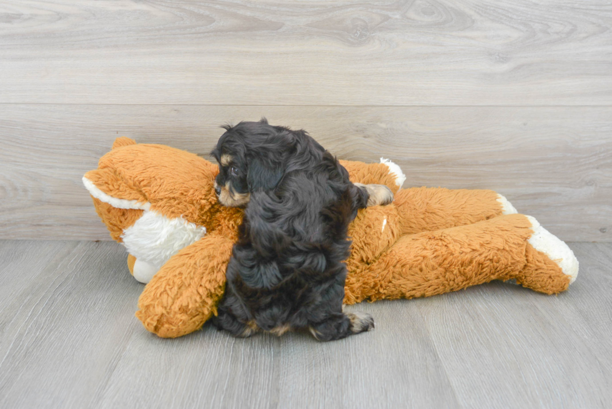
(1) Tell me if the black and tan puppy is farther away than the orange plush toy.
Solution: no
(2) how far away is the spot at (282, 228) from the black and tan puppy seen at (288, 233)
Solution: A string stretched from the black and tan puppy seen at (288, 233) to the spot at (282, 228) would measure 0.9 cm.
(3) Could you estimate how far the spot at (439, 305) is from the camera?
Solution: The distance from the camera to the spot at (439, 305) comes out to 76.4 cm.
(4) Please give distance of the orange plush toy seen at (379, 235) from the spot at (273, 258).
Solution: The distance separating the orange plush toy seen at (379, 235) and the spot at (273, 258) is roughly 16.9 cm.
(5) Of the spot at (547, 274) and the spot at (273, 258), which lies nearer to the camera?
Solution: Out of the spot at (547, 274) and the spot at (273, 258), closest to the camera is the spot at (273, 258).
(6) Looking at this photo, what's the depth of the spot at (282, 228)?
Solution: The distance from the camera to the spot at (282, 228) comes out to 64.4 cm.
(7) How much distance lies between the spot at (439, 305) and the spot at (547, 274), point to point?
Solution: Straight-line distance, the spot at (439, 305) to the spot at (547, 274): 15.3 cm.
